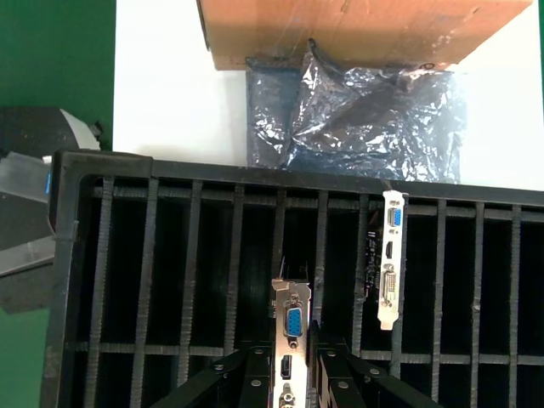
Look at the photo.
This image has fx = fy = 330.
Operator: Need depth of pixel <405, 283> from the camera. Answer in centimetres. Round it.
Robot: Depth: 35 cm.
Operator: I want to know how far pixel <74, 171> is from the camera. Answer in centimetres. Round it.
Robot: Around 27 cm.
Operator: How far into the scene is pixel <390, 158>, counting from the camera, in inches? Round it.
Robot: It's roughly 16 in from the lens.
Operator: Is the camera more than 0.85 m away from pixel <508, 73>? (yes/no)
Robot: no
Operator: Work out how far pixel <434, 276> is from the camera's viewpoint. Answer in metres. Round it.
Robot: It's roughly 0.32 m from the lens.
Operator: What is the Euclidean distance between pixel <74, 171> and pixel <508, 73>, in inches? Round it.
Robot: Close to 22 in.
